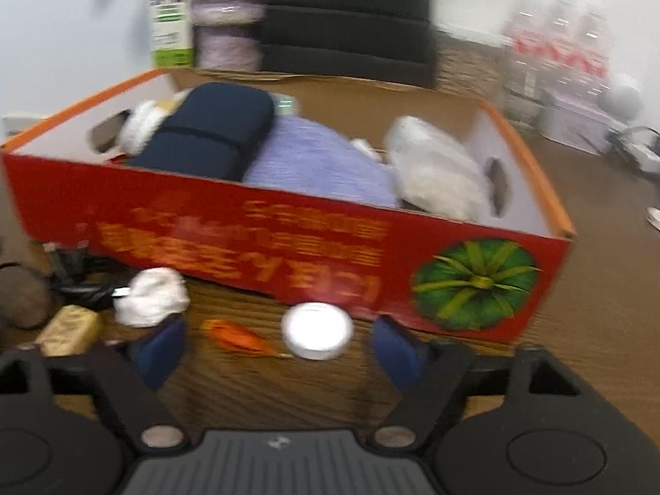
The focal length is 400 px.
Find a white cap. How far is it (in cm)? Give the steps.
Pixel: (316, 329)
Edges: (282, 328), (352, 333)
Apparent size = √((352 − 282)² + (333 − 328)²) = 70 px
Actual size ≈ 3.3 cm
Depth = focal length × actual size / apparent size = 400 × 3.3 / 70 = 18.9 cm
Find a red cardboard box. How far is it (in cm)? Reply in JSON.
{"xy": [479, 278], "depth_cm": 15.9}
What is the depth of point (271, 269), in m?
0.19
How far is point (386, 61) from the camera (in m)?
0.52
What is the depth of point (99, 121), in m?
0.29
